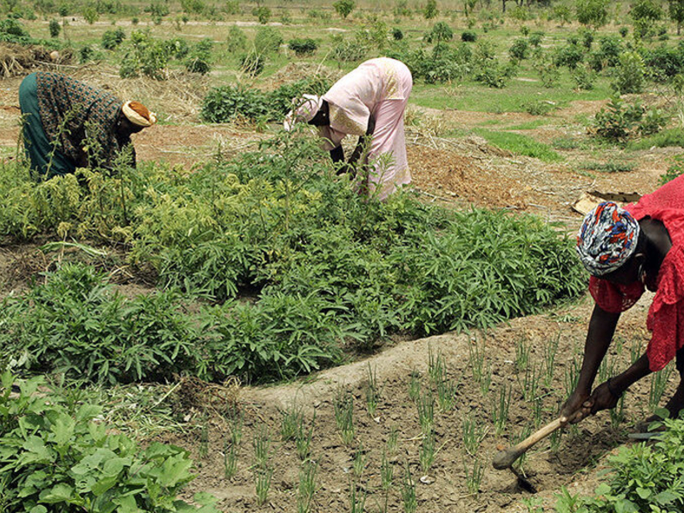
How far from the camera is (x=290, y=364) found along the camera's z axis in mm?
4024

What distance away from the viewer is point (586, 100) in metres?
15.3

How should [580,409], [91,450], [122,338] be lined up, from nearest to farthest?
[91,450] < [580,409] < [122,338]

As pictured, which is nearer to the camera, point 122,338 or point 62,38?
point 122,338

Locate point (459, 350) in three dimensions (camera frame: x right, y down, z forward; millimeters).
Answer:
(620, 498, 4207)

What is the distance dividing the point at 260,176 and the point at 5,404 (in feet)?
10.4

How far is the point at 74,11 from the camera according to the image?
37.4m

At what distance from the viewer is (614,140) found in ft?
35.5

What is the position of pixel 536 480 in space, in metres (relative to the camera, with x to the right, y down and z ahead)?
(0.83, 0.96, 3.39)

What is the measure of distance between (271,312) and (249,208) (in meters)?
1.04

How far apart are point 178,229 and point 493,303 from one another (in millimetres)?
1882

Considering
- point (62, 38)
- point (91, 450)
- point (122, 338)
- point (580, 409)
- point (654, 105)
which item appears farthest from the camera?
point (62, 38)

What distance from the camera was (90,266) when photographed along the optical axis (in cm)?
448

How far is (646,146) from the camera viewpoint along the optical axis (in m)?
10.2

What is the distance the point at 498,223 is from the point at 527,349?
42.0 inches

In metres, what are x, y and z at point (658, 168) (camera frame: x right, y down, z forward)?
(3.66, -1.02, 9.09)

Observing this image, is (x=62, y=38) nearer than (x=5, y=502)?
No

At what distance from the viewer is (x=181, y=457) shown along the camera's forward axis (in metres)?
2.63

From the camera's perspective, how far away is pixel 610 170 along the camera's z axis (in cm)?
896

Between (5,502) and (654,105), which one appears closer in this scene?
(5,502)

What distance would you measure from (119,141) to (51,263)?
1122 millimetres

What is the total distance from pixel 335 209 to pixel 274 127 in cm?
655

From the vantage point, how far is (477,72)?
18.2 metres
